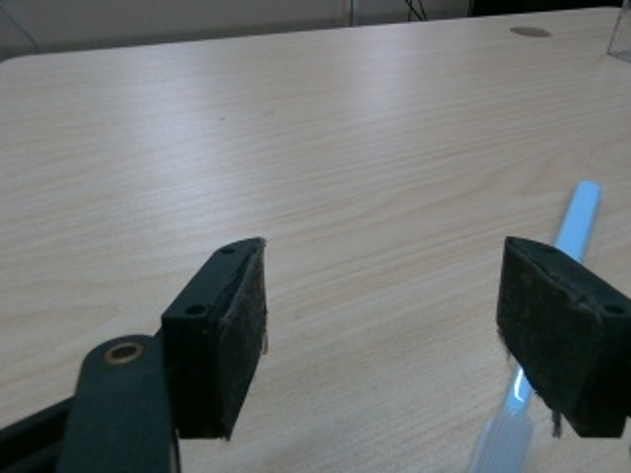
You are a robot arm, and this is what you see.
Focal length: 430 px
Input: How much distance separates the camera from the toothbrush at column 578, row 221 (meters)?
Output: 0.193 m
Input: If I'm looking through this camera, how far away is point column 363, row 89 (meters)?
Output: 0.318 m
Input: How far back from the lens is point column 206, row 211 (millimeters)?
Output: 200 mm
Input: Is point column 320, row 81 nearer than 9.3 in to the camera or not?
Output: no
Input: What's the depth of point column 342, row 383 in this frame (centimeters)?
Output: 13.5 cm
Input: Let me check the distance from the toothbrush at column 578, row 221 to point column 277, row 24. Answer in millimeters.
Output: 1438 mm
